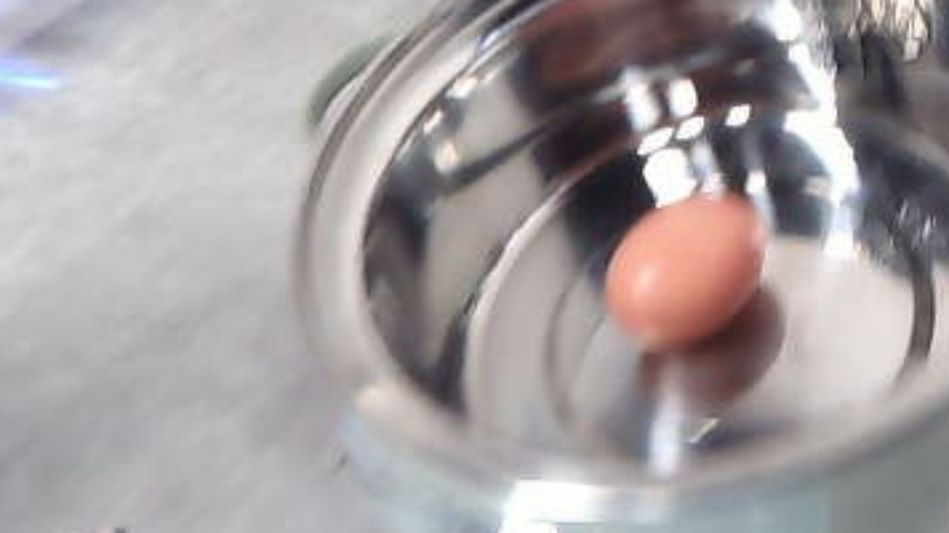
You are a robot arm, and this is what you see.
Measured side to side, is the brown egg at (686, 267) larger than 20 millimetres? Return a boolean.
True
